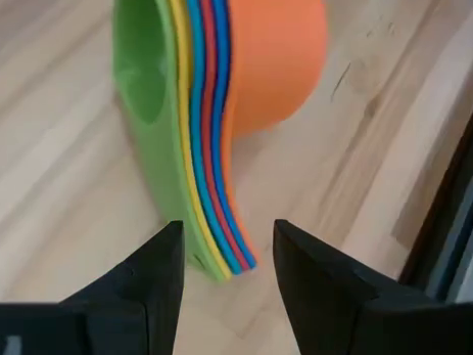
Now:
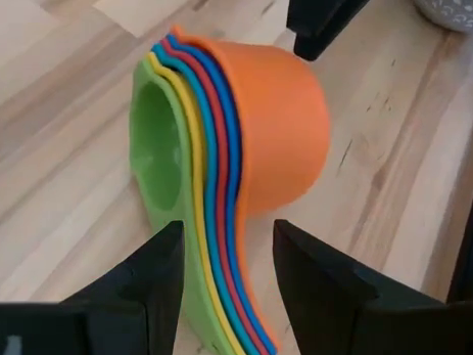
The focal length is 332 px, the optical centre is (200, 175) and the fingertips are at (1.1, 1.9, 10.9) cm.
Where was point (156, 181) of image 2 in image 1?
[141, 94]
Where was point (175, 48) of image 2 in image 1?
out of view
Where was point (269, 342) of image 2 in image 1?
[250, 254]
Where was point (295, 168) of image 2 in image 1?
[288, 82]
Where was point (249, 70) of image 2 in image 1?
out of view
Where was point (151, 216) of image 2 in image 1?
[136, 131]
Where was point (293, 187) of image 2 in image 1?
[284, 102]
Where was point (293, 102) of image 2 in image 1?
[290, 5]
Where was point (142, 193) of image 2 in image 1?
[126, 106]
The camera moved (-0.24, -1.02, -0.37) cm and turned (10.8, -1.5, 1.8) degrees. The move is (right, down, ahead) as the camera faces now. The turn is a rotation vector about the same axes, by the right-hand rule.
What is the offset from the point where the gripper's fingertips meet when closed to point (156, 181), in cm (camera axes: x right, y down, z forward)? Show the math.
In image 1: (141, 94)
Lens distortion: small
Without the rotation = (141, 94) rotated by (-10.8, 1.5, -1.8) degrees = (150, 160)
Disparity in y = 160 − 181 = -21 px
Pixels from centre = 160 − 175 = -15 px
Depth = (focal length × move down − pixels from centre × move ahead) ÷ disparity = (332 × (-1.02) − (-15) × (-0.37)) ÷ (-21) = (-338.64 − 5.55) ÷ (-21) = -344.19 ÷ (-21) = 16.4 cm
Right of the camera = (x − centre x) × depth ÷ focal length = (156 − 200) × 16.4 ÷ 332 = -2.2 cm
Down from the camera = (y − centre y) × depth ÷ focal length = (181 − 175) × 16.4 ÷ 332 = 0.3 cm
Offset = (right, down, depth) − fingertips = (-2.2, 0.3, 16.4) − (1.1, 1.9, 10.9) = (-3.3, -1.6, 5.5) cm
Is that point where the fingertips would close? no
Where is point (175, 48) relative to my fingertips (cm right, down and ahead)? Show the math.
In image 1: out of view, so can't triangulate
Depth by eye ≈ 13.3 cm
Right of the camera = (x − centre x) × depth ÷ focal length = (175 − 200) × 13.3 ÷ 332 = -1.0 cm
Down from the camera = (y − centre y) × depth ÷ focal length = (48 − 175) × 13.3 ÷ 332 = -5.1 cm
Offset = (right, down, depth) − fingertips = (-1.0, -5.1, 13.3) − (1.1, 1.9, 10.9) = (-2.1, -7.0, 2.4) cm
Is that point where the fingertips would close? no
